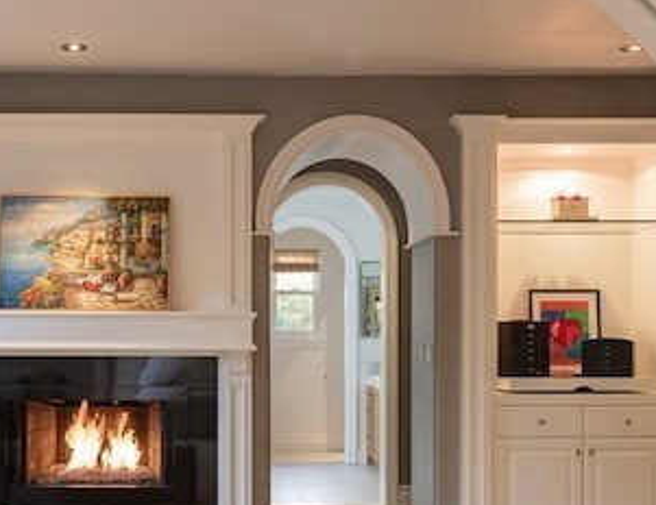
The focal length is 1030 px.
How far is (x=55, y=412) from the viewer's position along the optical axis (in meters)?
5.34

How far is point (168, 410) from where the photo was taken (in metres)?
5.28

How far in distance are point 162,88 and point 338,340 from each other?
221 inches

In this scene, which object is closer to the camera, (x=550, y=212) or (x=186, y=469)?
(x=186, y=469)

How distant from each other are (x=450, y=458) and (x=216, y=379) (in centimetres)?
132

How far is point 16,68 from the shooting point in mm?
5317

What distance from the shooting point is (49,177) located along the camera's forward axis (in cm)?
534

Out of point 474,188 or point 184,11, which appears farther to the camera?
point 474,188

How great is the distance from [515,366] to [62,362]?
2.45 meters

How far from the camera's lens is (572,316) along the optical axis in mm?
6082

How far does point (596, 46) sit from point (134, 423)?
297 cm

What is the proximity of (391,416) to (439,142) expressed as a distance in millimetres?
2471

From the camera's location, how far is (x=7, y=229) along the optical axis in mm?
5275

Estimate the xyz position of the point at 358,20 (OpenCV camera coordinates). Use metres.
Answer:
(0.12, -1.01, 4.67)

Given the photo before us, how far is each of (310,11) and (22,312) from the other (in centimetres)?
207

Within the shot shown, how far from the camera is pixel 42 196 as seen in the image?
17.4ft

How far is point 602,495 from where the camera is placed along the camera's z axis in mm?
5591

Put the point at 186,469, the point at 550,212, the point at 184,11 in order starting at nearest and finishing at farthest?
the point at 184,11 < the point at 186,469 < the point at 550,212

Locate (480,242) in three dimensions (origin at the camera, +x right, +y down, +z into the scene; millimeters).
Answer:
(789, -43, 5544)

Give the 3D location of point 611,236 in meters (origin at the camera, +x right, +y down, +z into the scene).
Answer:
(1.63, -0.08, 6.23)

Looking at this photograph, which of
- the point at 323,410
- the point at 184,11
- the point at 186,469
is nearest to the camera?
the point at 184,11

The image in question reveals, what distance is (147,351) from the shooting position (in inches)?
206
